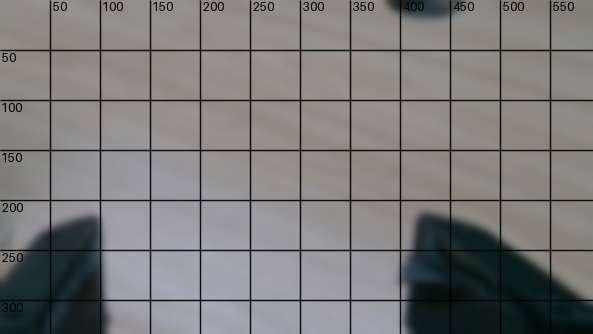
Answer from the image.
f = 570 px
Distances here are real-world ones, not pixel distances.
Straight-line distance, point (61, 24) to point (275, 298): 24.9 cm.
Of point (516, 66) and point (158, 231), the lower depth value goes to point (158, 231).
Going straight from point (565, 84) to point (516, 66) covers 2.7 cm.
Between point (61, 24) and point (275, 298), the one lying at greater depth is point (61, 24).
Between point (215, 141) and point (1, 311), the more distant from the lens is point (215, 141).
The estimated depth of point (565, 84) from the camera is 33.0 cm.
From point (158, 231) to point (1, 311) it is 19.0 cm.
